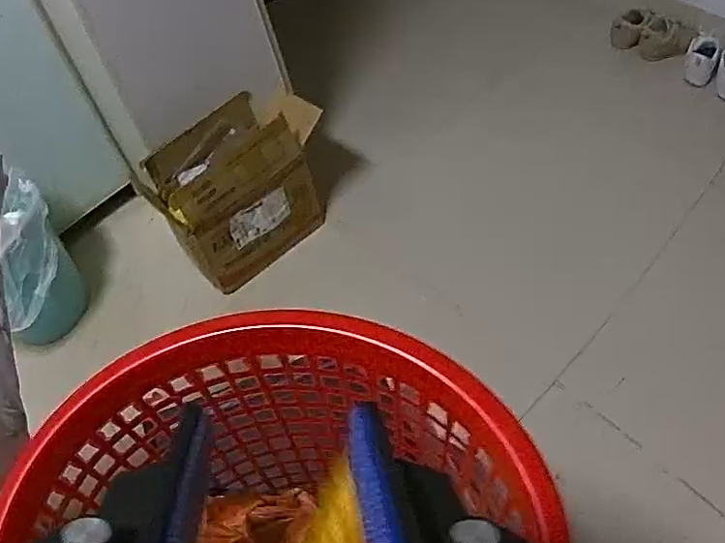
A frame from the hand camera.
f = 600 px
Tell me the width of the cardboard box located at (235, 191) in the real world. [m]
Just about 0.305 m.
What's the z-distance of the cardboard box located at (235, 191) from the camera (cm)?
The cardboard box located at (235, 191) sits about 103.6 cm away.
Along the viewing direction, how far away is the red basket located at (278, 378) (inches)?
Its depth is about 9.6 in.
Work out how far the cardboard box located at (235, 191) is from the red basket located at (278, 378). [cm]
It's about 81.9 cm.
